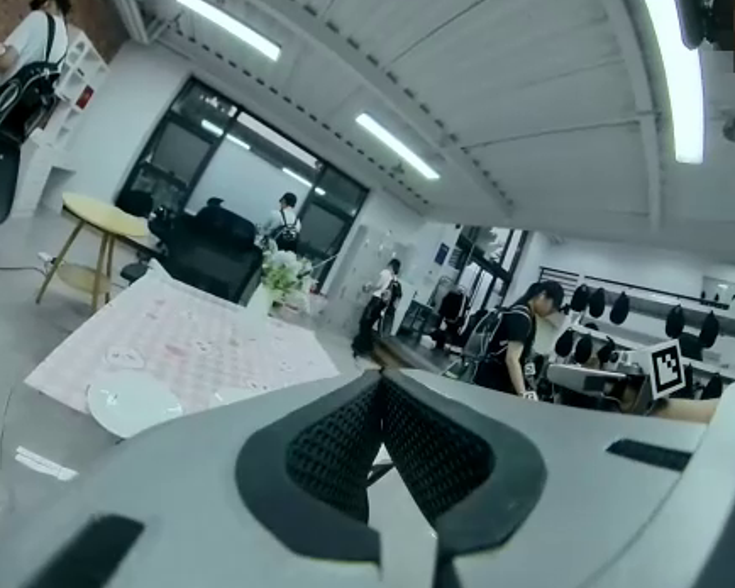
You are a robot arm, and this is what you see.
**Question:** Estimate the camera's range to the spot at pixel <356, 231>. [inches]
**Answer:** ~166.0 in

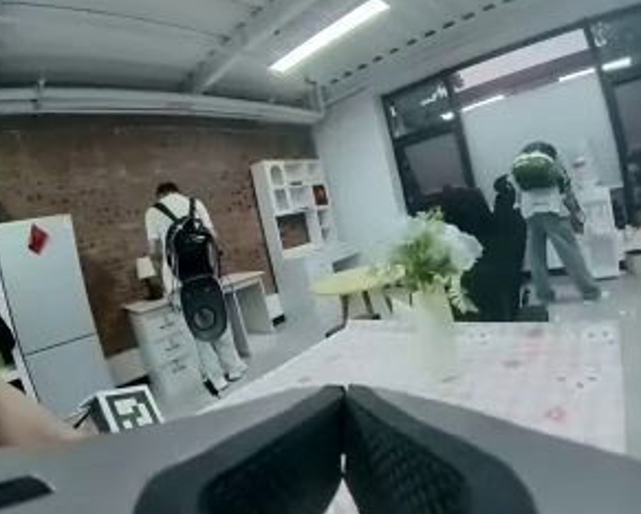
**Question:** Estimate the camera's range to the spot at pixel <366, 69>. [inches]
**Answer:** ~149.3 in

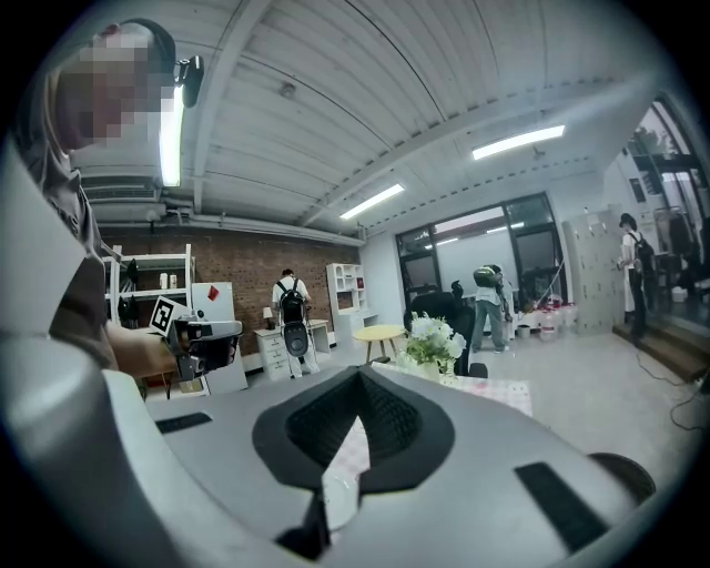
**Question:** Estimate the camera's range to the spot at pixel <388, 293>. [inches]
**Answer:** ~162.1 in

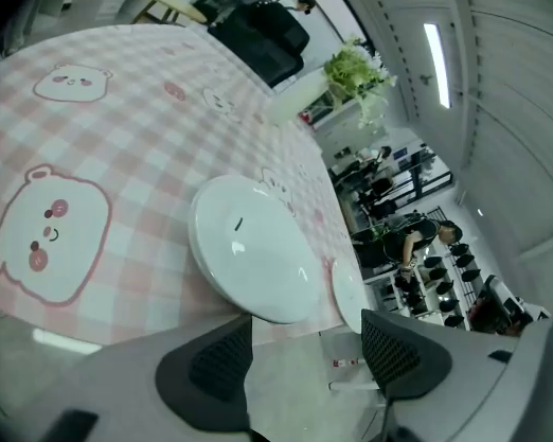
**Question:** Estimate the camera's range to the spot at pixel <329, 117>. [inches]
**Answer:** ~119.9 in

